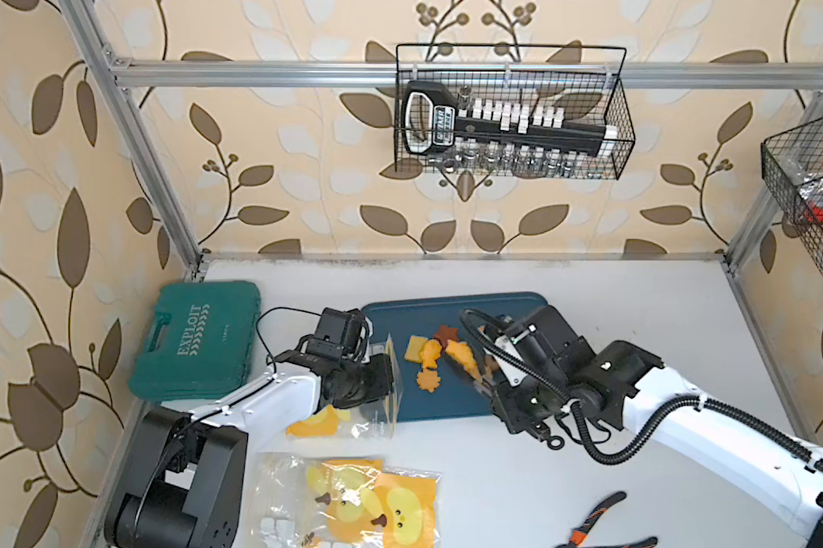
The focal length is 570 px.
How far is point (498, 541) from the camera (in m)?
0.85
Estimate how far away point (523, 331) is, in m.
0.63
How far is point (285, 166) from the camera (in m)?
1.09
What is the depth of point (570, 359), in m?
0.62
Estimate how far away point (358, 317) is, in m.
0.78
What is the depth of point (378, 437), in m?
0.92
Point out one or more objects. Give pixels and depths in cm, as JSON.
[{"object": "green plastic tool case", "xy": [201, 336], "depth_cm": 103.6}, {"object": "stack of duck bags", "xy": [340, 524], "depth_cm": 85.4}]
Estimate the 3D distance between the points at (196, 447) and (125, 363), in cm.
59.6
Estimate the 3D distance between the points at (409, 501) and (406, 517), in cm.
2.4
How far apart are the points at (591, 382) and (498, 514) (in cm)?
38.6
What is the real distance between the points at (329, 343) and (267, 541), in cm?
31.5
